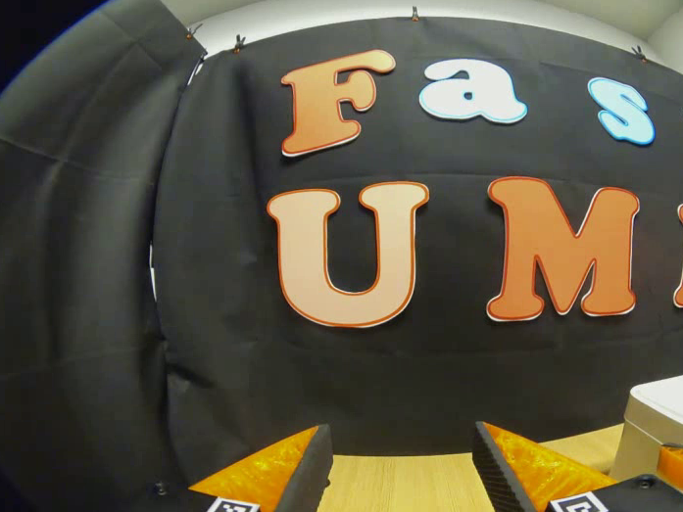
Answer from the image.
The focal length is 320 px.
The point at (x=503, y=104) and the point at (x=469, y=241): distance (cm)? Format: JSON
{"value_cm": 37.4}
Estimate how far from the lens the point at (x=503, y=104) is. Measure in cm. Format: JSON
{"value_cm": 55.4}
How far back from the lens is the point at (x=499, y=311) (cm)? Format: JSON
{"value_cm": 53.2}
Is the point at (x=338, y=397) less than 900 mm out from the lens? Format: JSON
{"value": true}
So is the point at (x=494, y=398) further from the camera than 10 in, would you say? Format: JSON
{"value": true}
